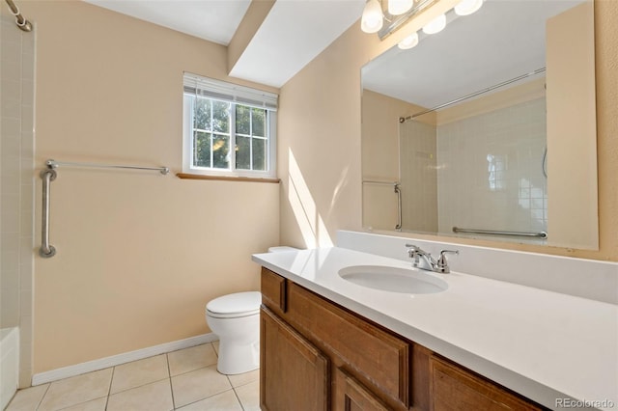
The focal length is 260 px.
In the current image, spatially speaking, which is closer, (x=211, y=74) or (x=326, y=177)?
(x=326, y=177)

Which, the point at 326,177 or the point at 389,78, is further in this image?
the point at 326,177

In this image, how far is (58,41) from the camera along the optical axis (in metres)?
1.61

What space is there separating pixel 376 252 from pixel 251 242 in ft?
4.05

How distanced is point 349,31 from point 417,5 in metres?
0.49

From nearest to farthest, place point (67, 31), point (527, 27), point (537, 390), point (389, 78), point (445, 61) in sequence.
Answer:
point (537, 390)
point (527, 27)
point (445, 61)
point (389, 78)
point (67, 31)

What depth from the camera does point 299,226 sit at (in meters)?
2.06

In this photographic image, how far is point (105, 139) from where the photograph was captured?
5.67 ft

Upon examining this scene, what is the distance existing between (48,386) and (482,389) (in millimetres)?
2251

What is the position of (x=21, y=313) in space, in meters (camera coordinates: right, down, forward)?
(-1.66, 0.62, 1.51)

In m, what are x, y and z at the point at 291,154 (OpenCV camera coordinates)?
(-0.15, -0.42, 2.16)

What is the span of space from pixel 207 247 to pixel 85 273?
74cm

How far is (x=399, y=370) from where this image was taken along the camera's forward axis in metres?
0.59

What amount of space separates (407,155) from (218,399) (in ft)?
5.40

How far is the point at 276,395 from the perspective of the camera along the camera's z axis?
1106mm

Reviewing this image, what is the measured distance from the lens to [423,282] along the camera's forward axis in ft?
3.14

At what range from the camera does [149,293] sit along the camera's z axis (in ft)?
6.07

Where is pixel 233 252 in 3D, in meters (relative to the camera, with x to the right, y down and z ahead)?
(-0.62, 0.38, 2.15)

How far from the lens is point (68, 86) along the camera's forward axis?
1.63m

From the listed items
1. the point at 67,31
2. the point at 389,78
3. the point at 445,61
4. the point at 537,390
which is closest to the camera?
the point at 537,390

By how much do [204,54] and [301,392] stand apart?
2.31 m

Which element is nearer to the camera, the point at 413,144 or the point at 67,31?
the point at 413,144

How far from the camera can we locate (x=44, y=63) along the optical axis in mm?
1572
